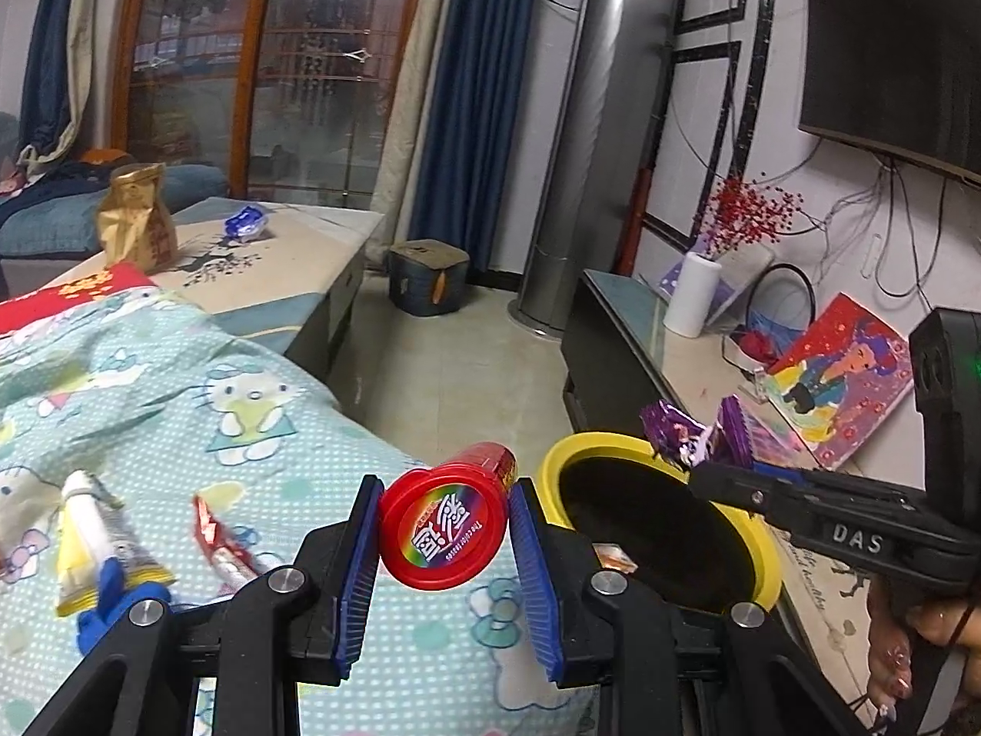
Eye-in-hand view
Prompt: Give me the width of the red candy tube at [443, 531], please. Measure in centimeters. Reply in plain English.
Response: The red candy tube at [443, 531] has a width of 3.1 cm.

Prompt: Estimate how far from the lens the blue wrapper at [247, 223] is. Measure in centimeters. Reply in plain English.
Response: Relative to the camera, the blue wrapper at [247, 223] sits at a depth of 114.3 cm.

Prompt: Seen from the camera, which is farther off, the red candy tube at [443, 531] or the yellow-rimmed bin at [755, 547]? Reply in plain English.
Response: Given the red candy tube at [443, 531] and the yellow-rimmed bin at [755, 547], the farther one from the lens is the yellow-rimmed bin.

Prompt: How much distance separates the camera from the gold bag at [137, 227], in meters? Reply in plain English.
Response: The gold bag at [137, 227] sits 0.819 m from the camera.

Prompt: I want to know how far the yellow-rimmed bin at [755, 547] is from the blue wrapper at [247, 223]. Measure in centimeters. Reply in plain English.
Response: The distance of the yellow-rimmed bin at [755, 547] from the blue wrapper at [247, 223] is about 128.3 cm.

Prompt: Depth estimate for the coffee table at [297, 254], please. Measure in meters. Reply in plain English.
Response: In camera coordinates, the coffee table at [297, 254] has a depth of 1.119 m.

